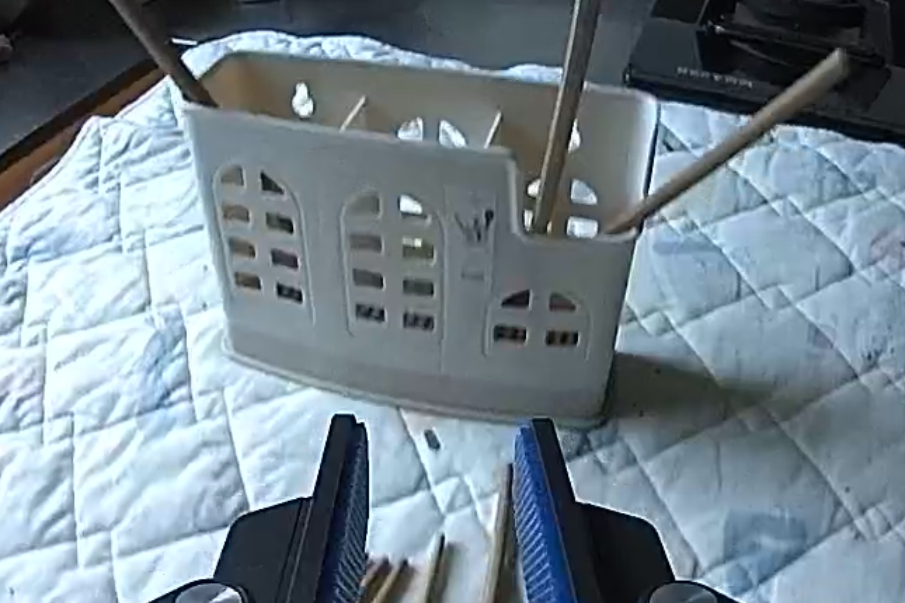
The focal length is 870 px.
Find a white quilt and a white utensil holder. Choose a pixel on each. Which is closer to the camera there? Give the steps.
White quilt: pixel (866, 428), depth ≈ 38.0 cm
White utensil holder: pixel (366, 201), depth ≈ 34.3 cm
Compare the depths: 34.3 < 38.0
Closer to the camera: white utensil holder
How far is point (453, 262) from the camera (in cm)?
35.0
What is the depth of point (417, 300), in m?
0.37
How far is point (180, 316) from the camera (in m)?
0.46
